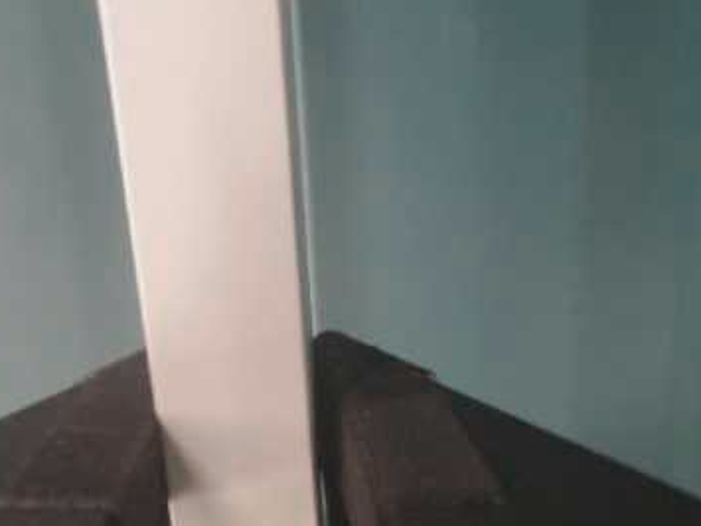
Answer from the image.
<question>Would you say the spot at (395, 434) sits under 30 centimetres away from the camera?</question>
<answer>yes</answer>
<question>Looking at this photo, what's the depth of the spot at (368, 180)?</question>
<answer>42.5 centimetres</answer>
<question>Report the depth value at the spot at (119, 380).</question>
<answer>12.6 centimetres</answer>
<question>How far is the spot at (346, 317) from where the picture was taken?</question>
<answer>45.0 centimetres</answer>
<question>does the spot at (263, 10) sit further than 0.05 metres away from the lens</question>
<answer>yes</answer>
